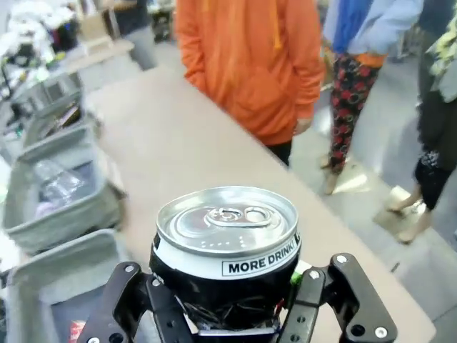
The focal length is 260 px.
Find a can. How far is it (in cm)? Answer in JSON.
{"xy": [227, 244], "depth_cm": 9.4}
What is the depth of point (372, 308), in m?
0.074
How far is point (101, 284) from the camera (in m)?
0.355
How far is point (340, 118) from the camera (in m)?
1.277
